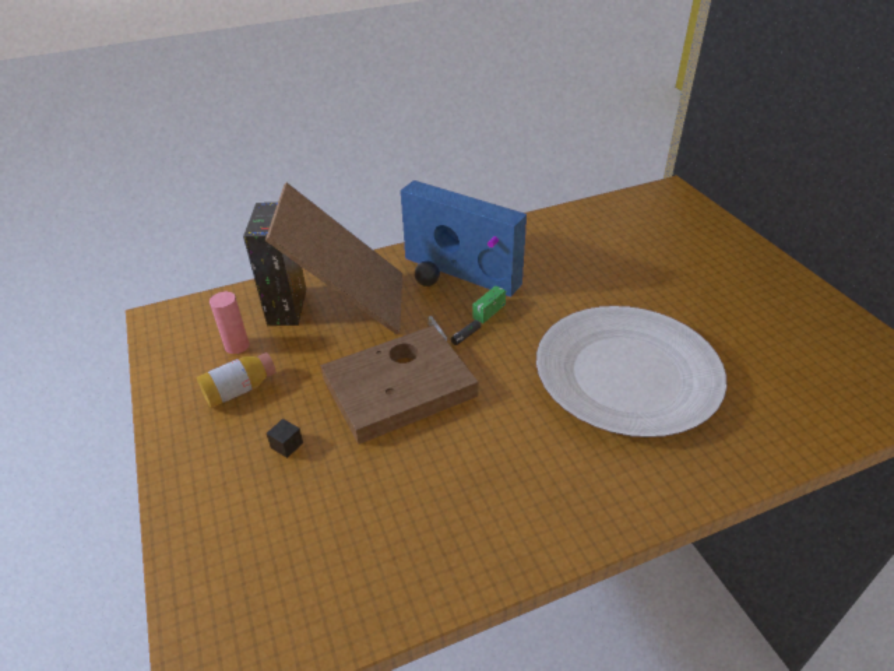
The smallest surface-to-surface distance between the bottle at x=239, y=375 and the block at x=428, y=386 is 6cm.
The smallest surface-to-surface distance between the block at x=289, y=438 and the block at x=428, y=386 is 6cm.
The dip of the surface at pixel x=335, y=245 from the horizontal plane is 47 deg.
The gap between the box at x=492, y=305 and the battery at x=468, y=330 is 1cm.
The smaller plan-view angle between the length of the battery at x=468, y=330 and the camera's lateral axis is 47 deg.
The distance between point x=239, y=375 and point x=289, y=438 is 12cm.
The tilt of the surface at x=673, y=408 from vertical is 73 deg.
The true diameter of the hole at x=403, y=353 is 4cm.
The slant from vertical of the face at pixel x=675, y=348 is 72 deg.
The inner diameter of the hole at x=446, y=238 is 5cm.
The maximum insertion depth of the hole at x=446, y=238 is 3cm.
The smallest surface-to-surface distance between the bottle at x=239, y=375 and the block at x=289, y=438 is 8cm.
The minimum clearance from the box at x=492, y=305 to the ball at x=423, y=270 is 9cm.
